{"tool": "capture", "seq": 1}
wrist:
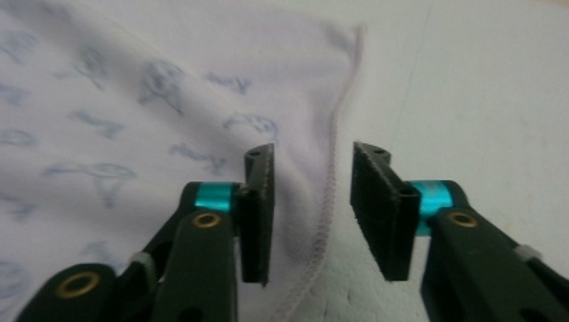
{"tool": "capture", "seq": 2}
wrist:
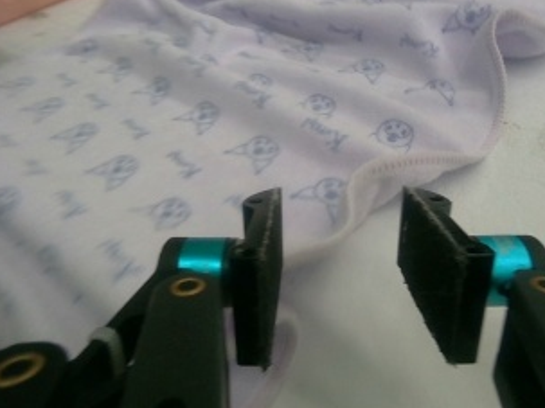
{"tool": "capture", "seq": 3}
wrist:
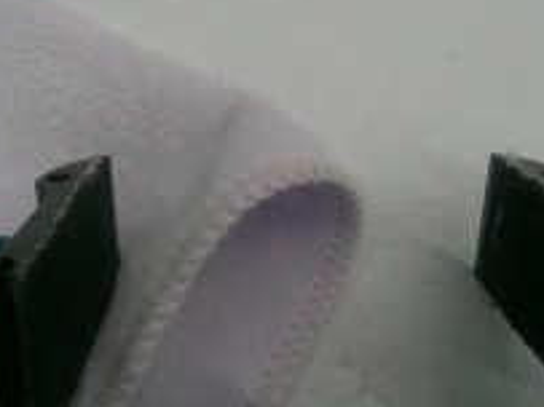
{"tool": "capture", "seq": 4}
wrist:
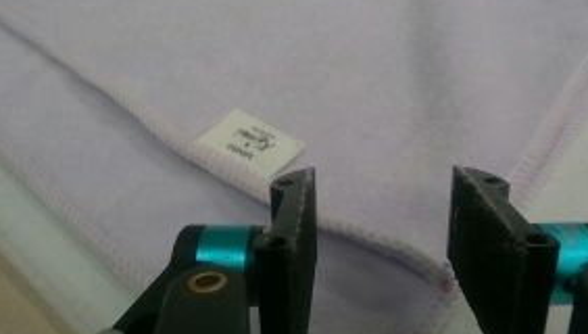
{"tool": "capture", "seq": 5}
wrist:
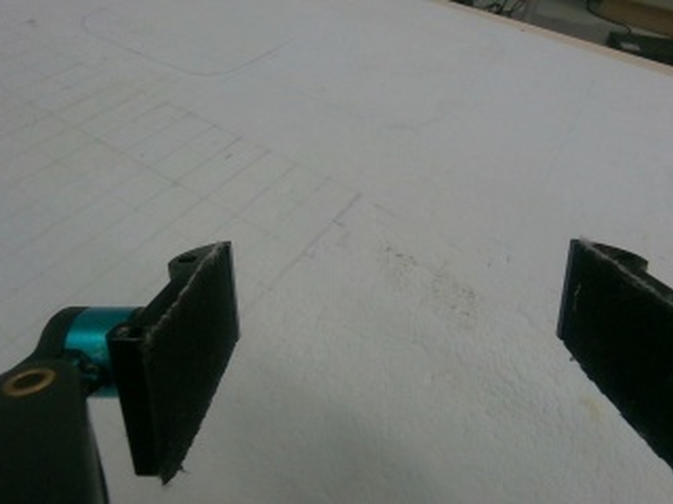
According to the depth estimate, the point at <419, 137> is 10.4 inches from the camera.
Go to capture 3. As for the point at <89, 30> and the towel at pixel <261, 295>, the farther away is the point at <89, 30>.
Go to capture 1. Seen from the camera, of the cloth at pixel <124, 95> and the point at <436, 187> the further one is the cloth at pixel <124, 95>.
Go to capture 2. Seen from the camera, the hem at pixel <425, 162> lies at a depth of 6.8 inches.
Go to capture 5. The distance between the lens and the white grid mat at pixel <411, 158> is 9.8 inches.
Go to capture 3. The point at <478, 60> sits 4.9 inches from the camera.
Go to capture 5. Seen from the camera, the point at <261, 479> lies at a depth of 5.5 inches.
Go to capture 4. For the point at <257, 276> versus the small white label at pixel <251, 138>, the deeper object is the small white label at pixel <251, 138>.
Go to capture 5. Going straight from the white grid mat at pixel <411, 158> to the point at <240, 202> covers 3.8 inches.
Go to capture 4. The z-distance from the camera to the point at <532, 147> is 5.6 inches.
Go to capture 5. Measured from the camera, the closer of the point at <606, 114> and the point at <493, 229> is the point at <493, 229>.
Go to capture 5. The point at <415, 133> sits 10.5 inches from the camera.
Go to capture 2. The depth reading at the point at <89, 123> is 10.4 inches.
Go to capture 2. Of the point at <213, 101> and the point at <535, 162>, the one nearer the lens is the point at <535, 162>.
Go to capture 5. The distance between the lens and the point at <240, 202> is 8.6 inches.
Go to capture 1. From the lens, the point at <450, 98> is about 6.5 inches away.
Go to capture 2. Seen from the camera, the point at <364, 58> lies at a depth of 10.5 inches.
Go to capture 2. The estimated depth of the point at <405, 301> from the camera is 5.7 inches.
